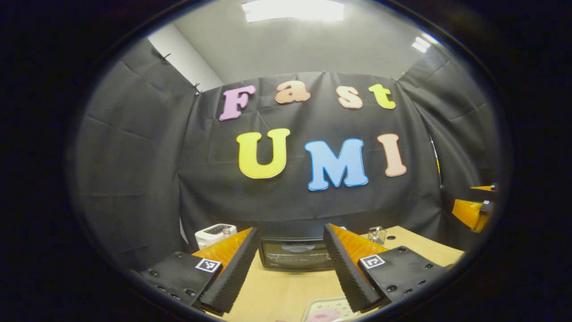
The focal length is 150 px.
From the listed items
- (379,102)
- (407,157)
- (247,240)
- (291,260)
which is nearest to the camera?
(247,240)

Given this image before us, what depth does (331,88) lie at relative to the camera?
93.5 centimetres

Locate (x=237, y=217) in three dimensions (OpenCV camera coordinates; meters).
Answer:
(-0.312, 0.386, 0.807)

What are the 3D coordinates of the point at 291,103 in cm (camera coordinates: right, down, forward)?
(3.7, -48.8, 95.0)

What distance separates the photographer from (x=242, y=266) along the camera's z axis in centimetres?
7.9

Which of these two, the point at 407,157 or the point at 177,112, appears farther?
the point at 177,112

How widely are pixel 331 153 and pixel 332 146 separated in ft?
0.184

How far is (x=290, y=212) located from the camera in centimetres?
78.1

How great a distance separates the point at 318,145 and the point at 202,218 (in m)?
0.972

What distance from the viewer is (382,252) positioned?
2.63 inches

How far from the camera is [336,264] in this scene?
8.3cm

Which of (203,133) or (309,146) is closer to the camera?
(309,146)

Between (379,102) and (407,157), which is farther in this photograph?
(379,102)

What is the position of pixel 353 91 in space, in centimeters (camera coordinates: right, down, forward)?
(52.6, -64.5, 90.4)

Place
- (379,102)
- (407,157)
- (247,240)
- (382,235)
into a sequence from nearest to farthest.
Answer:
(247,240) < (382,235) < (407,157) < (379,102)

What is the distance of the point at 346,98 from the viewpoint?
0.894 meters

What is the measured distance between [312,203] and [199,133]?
1002 mm

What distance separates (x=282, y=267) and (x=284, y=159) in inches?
25.33

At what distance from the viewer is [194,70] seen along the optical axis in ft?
4.788

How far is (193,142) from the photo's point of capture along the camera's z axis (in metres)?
0.932

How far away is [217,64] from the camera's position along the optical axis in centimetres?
189.3

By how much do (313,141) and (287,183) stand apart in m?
0.326

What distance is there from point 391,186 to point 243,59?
3.012 metres
